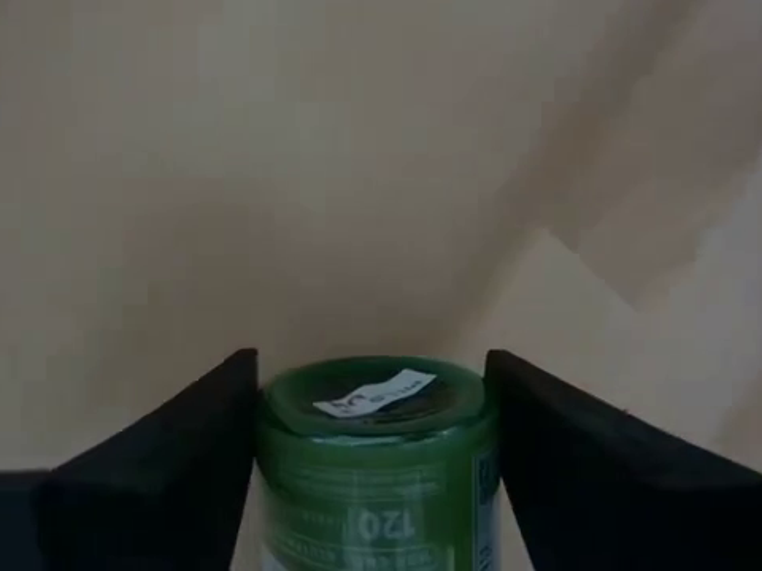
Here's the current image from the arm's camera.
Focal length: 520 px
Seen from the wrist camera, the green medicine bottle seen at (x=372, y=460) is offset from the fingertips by 3 mm left.
